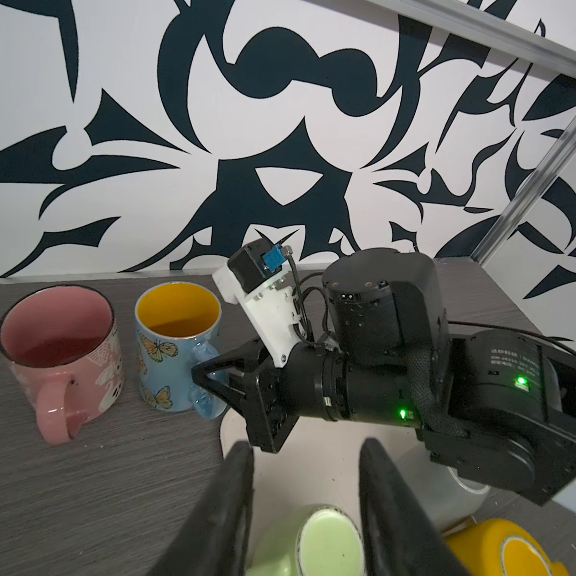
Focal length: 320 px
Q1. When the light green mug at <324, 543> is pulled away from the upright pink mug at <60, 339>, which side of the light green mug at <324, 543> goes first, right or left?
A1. right

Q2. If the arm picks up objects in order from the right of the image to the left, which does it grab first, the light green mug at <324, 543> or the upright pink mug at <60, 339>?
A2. the light green mug

